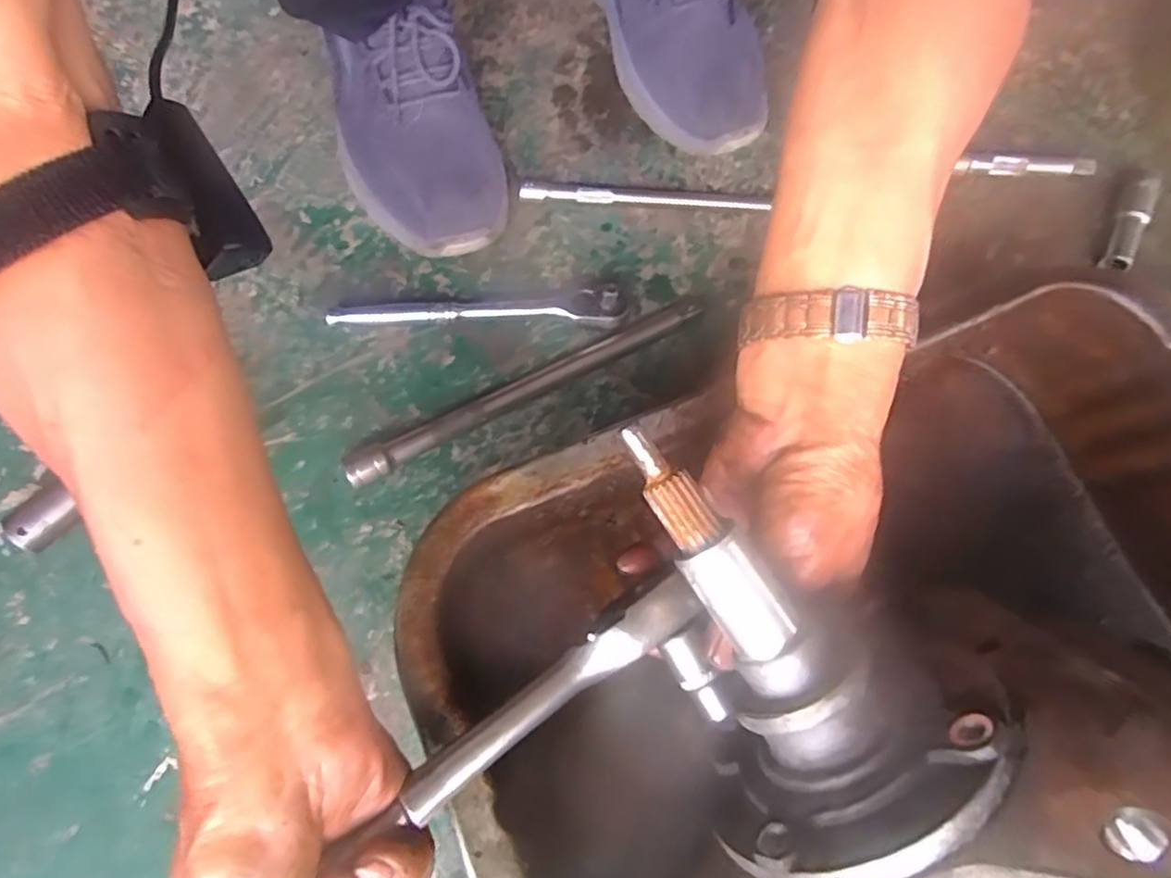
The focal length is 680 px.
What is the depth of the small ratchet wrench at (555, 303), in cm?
44.6
